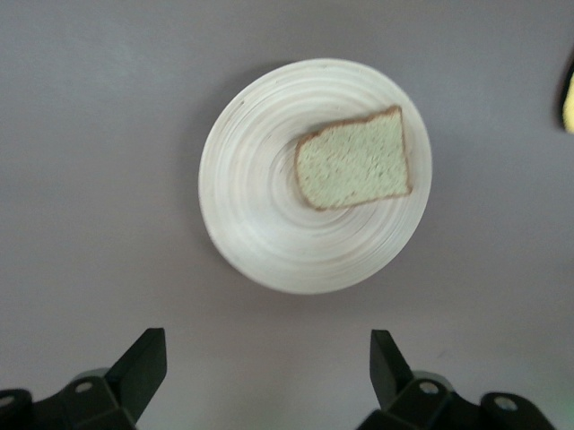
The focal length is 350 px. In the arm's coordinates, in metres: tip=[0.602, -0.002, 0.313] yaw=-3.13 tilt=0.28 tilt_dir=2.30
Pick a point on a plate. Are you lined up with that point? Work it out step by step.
Plate: at (251, 206)
Where the gripper would land: (237, 200)
Gap right in the picture ≈ 0.019 m
Gap up in the picture ≈ -0.010 m
Picture right, in the arm's axes = (cos(yaw), sin(yaw)) = (cos(-3.13), sin(-3.13)) = (-1.000, -0.012)
Picture up, in the arm's axes = (-sin(yaw), cos(yaw)) = (0.012, -1.000)
Move = gap right × picture right + gap up × picture up = 0.019 × (-1.000, -0.012) + (-0.010) × (0.012, -1.000) = (-0.019, 0.010) m
Goal = tip + move = (0.602, -0.002) + (-0.019, 0.010) = (0.583, 0.008) m
Distance to move = √((-0.019)² + 0.010²) = 0.021 m
Lined up (within 0.02 m)? 0.021 ≥ 0.02, so no
